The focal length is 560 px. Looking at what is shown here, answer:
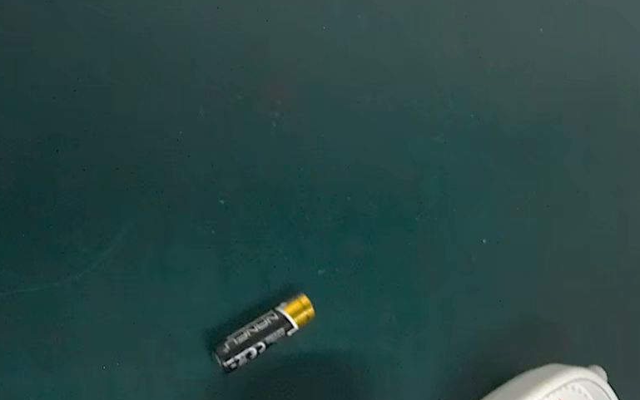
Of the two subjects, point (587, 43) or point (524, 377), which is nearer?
point (524, 377)

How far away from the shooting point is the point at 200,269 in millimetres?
270

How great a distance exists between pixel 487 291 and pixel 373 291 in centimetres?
7.7

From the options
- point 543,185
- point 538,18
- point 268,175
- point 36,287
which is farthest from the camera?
point 538,18

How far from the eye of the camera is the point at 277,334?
0.27 meters

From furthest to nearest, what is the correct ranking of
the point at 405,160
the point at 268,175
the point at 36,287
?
1. the point at 405,160
2. the point at 268,175
3. the point at 36,287

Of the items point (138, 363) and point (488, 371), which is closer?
point (138, 363)

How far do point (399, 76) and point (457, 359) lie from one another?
163 millimetres

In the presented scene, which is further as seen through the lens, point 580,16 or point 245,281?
point 580,16

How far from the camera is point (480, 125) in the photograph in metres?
0.36

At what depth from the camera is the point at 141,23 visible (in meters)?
0.29

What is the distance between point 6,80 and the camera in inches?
10.31

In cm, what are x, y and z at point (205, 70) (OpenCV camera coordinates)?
(-5.7, -6.4, 29.7)

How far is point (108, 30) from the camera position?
28.3 centimetres

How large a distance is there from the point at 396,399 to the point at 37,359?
161 mm

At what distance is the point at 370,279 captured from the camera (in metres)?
0.30

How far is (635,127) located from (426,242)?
24.1cm

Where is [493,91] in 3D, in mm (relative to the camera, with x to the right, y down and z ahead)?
(123, -72, 376)

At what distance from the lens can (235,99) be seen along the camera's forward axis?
0.30 meters

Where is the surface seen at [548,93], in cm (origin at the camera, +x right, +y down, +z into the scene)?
(17.5, -7.6, 40.0)

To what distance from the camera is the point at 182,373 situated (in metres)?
0.26

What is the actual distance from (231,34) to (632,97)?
1.113ft

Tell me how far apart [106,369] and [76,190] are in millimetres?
73
